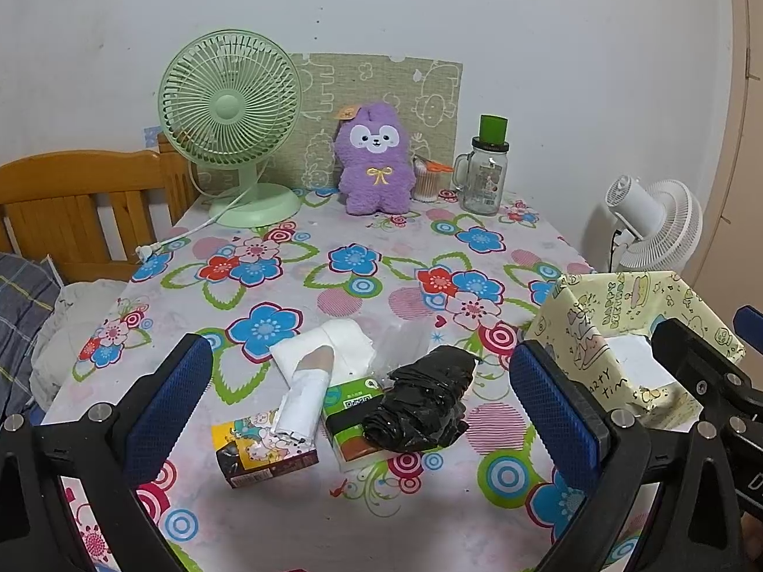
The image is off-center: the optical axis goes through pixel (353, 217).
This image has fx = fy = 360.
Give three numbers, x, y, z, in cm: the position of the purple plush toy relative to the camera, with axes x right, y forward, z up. (3.6, 63.0, 10.0)
